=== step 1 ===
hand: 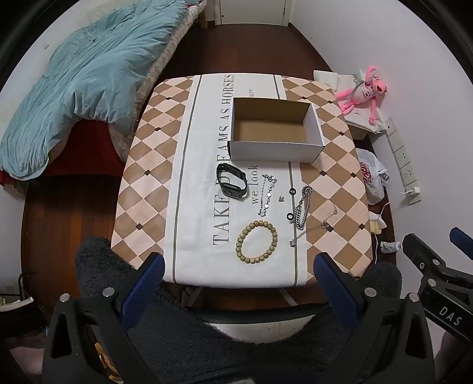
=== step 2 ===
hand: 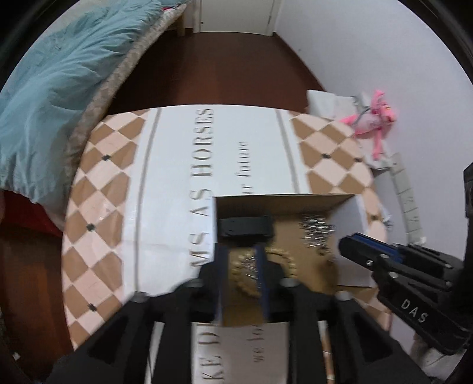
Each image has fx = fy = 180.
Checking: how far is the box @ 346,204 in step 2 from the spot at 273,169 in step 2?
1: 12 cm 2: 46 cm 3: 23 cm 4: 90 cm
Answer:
1
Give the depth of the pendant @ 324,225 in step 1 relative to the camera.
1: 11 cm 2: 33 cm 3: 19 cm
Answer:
2
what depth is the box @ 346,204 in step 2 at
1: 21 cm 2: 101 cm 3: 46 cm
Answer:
1
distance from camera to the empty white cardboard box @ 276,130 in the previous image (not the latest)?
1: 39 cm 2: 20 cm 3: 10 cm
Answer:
1
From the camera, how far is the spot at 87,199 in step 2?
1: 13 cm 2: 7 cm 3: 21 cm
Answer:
3
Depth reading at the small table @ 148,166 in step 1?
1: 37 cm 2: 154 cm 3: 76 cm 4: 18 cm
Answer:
1
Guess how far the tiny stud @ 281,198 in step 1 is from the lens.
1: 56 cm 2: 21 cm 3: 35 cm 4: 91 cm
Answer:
3
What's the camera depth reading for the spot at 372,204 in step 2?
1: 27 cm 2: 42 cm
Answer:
1
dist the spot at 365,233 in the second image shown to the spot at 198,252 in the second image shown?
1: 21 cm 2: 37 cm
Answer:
1
